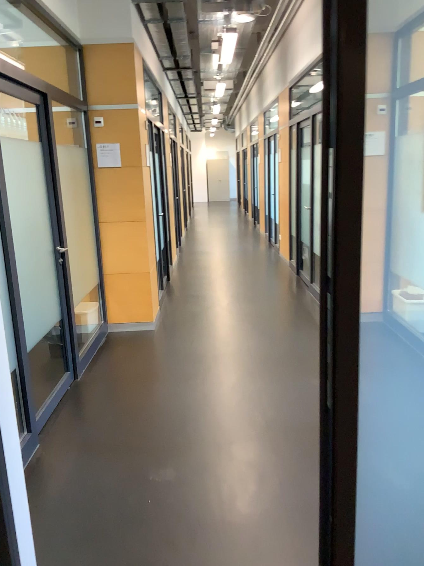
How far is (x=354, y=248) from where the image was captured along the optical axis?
4.09 ft

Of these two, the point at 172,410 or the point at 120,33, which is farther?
the point at 120,33

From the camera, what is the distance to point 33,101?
2984 millimetres

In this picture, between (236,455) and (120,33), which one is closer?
(236,455)

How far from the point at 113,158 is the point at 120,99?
1.70 ft

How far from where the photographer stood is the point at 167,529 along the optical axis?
86.8 inches

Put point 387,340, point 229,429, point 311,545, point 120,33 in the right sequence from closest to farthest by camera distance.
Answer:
point 387,340 → point 311,545 → point 229,429 → point 120,33

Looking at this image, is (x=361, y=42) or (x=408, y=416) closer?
(x=361, y=42)

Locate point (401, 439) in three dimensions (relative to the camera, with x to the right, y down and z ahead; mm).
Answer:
(520, 429, 1381)

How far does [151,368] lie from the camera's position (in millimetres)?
4006

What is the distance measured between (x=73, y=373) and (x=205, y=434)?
128cm

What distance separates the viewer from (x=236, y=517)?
7.40ft

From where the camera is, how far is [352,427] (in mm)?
1341

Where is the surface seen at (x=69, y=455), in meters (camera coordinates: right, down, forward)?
(-0.79, 0.96, 2.80)

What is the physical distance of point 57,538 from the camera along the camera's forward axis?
7.11 ft

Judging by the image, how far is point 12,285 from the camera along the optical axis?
101 inches

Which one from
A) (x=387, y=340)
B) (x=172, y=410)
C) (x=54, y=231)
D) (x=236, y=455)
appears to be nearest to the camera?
(x=387, y=340)

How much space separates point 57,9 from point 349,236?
144 inches

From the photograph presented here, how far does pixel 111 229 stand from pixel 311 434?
2742 millimetres

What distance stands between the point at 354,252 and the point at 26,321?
3.36m

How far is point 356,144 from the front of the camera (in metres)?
1.17

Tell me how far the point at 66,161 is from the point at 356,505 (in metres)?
4.18

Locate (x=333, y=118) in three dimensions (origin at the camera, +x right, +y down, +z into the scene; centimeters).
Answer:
(29, -39, 117)
